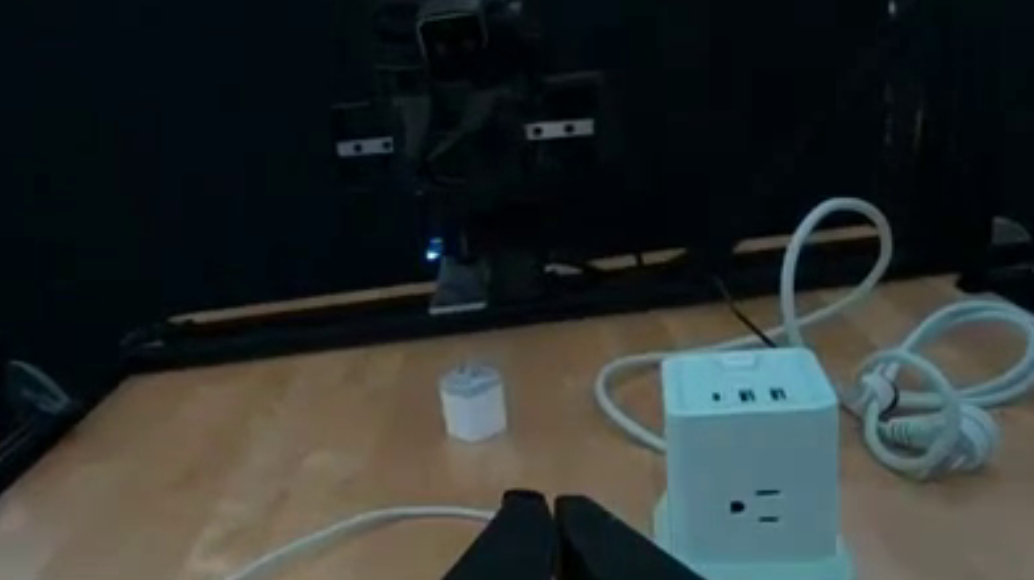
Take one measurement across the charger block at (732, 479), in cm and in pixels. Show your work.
Actual size ≈ 6.6 cm
Opposite edges: (668, 483), (837, 473)
Size in the image = √((837 - 668)² + (483 - 473)²) = 169 px
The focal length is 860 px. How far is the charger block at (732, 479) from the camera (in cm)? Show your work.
Depth = focal length × actual size / size in the image = 860 × 6.6 / 169 = 33.6 cm
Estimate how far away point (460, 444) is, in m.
0.549
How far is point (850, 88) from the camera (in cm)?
96.6
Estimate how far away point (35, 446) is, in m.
0.634
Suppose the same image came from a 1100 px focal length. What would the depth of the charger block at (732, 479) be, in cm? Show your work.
Depth = focal length × actual size / size in the image = 1100 × 6.6 / 169 = 43.0 cm
